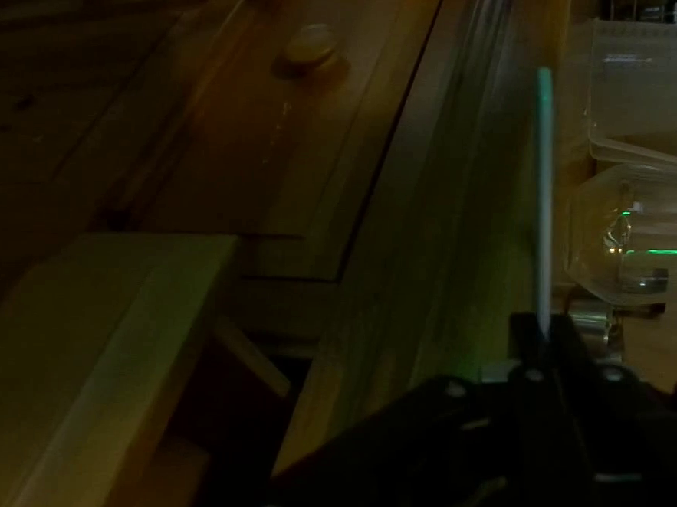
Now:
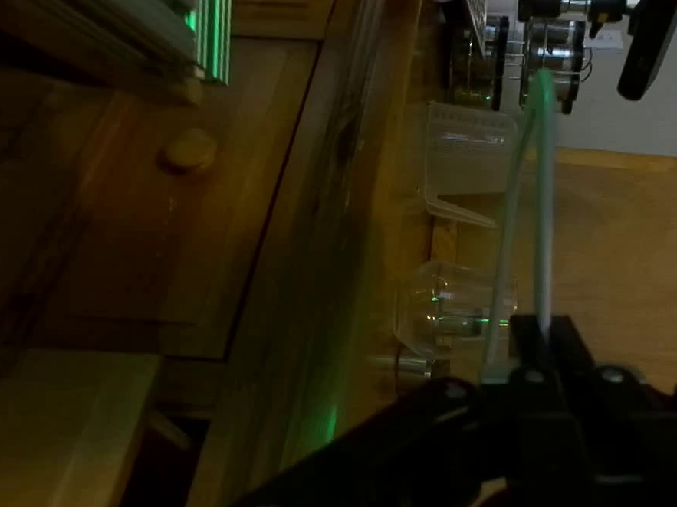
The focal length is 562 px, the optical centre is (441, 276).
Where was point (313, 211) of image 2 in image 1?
[456, 90]
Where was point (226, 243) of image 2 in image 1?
[346, 145]
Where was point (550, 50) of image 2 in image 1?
out of view
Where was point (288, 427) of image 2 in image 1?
[418, 350]
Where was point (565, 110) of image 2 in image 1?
out of view
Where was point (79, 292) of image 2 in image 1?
[176, 207]
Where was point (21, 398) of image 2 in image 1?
[53, 287]
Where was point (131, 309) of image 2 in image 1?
[230, 223]
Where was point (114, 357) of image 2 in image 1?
[178, 239]
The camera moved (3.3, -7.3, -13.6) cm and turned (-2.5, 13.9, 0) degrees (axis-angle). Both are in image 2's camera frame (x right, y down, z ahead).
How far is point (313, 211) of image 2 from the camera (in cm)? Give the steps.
In image 1: (456, 90)
Lens distortion: small
With the camera's turn undone = (456, 90) rotated by (2.5, -13.9, 0) degrees = (317, 57)
Shift in y = 57 - 211 = -154 px
Pixels from centre = 57 - 276 = -219 px
Depth = (focal length * move down - pixels from centre * move ahead) / shift = (562 * (-7.3) - (-219) * (-13.6)) / (-154) = (-4102.6 - 2978.4) / (-154) = -7081 / (-154) = 46.0 cm
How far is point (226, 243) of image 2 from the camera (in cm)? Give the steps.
In image 1: (346, 145)
Lens distortion: small
With the camera's turn undone = (346, 145) rotated by (2.5, -13.9, 0) degrees = (195, 108)
Shift in y = 108 - 243 = -135 px
Pixels from centre = 108 - 276 = -168 px
Depth = (focal length * move down - pixels from centre * move ahead) / shift = (562 * (-7.3) - (-168) * (-13.6)) / (-135) = (-4102.6 - 2284.8) / (-135) = -6387.4 / (-135) = 47.3 cm
